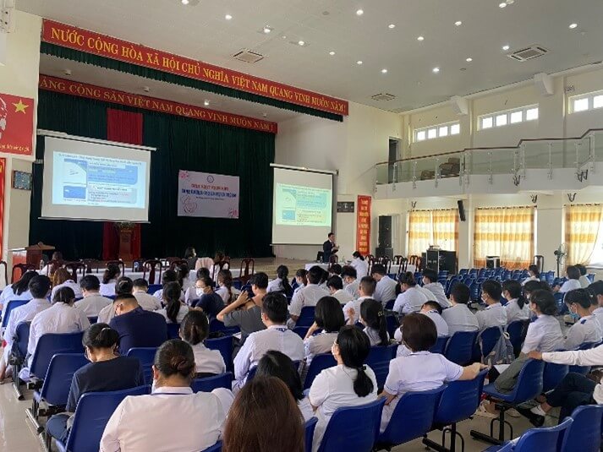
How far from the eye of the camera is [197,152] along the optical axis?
1600 cm

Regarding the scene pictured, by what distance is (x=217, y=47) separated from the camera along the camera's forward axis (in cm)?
1129

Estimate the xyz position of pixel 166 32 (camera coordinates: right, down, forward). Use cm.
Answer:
(-308, -441, 1039)

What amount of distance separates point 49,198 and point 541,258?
13193 mm

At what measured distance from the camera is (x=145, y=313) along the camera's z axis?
11.8ft

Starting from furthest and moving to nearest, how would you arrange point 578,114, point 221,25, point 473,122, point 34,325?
point 473,122, point 578,114, point 221,25, point 34,325

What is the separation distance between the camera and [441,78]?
13660 mm

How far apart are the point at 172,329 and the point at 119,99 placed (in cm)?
1189

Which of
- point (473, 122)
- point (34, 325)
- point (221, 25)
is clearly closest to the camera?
point (34, 325)

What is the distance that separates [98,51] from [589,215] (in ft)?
44.2

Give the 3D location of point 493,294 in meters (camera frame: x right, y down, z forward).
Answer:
(2.00, 0.72, 4.77)

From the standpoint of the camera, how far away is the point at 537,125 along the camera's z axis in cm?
1391

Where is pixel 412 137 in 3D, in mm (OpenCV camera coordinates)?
(4249, -3406, 17520)

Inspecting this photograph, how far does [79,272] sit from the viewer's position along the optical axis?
9089 millimetres

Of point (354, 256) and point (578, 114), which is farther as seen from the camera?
point (578, 114)

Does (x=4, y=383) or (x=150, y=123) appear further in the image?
(x=150, y=123)

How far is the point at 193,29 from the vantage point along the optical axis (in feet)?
33.7

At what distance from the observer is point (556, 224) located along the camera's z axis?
1344 cm

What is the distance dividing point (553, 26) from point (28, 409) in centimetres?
1167

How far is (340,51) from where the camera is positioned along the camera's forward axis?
1159 cm

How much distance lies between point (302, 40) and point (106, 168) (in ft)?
18.5

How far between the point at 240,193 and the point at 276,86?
475cm

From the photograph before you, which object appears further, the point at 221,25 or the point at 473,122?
the point at 473,122
